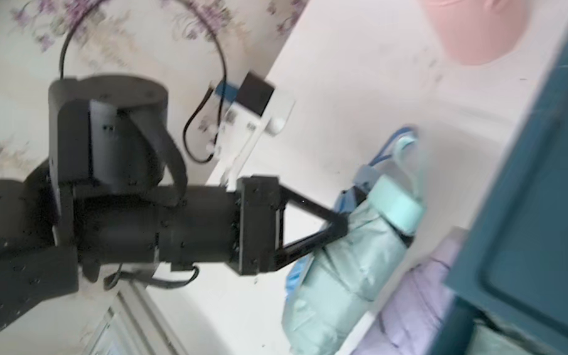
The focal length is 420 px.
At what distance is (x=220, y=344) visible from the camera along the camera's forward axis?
1.790ft

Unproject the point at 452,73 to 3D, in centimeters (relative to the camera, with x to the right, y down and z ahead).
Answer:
(19.4, -11.2, 48.5)

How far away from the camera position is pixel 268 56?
767mm

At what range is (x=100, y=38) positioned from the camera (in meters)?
0.584

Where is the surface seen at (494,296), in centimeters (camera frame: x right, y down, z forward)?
(8.3, 4.3, 16.9)

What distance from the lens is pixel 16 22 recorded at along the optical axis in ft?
1.705

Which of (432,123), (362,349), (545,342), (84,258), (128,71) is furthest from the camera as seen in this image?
(128,71)

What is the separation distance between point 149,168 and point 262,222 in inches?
3.38

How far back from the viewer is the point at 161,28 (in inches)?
24.91

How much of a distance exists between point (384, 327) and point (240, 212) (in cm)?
17.7

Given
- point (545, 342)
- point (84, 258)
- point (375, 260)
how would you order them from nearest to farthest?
point (545, 342), point (84, 258), point (375, 260)

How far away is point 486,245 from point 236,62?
61.3cm

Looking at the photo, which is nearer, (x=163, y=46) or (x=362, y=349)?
(x=362, y=349)

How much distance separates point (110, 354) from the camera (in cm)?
67.7

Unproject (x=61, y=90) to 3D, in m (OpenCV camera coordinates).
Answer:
(-0.128, -0.047, 0.240)

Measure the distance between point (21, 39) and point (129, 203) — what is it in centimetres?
37.9

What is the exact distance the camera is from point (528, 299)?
0.539ft

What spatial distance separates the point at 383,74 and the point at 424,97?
71 millimetres

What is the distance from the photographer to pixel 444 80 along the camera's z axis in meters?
0.487

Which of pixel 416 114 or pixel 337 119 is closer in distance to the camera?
pixel 416 114

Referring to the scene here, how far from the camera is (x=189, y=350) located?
576mm

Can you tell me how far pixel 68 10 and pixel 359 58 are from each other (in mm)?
394

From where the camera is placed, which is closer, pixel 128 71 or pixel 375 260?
pixel 375 260
